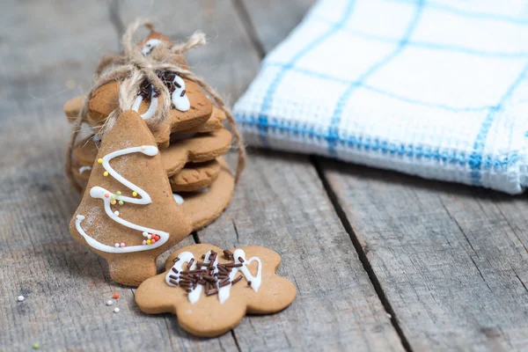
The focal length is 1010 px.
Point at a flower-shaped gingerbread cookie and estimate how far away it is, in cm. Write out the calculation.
Position in the image: (216, 288)
Endpoints: (135, 297), (289, 281)
Size in the image = √((289 - 135)² + (297 - 281)²) = 155 px
Physical size ≈ 6.6 cm
Depth = focal length · physical size / size in the image = 1010 · 6.6 / 155 = 43.0 cm
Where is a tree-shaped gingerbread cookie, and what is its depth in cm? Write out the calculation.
Position in the image: (129, 204)
Endpoints: (128, 111), (131, 285)
Size in the image = √((131 - 128)² + (285 - 111)²) = 174 px
Physical size ≈ 7.6 cm
Depth = focal length · physical size / size in the image = 1010 · 7.6 / 174 = 44.1 cm
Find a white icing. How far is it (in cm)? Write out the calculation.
Position in the image: (129, 200)
Endpoints: (119, 253), (127, 148)
Size in the image = √((127 - 119)² + (253 - 148)²) = 105 px
Physical size ≈ 4.5 cm
Depth = focal length · physical size / size in the image = 1010 · 4.5 / 105 = 43.3 cm
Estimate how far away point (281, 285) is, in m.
0.435
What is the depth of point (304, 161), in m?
0.545
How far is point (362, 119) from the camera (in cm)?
52.0
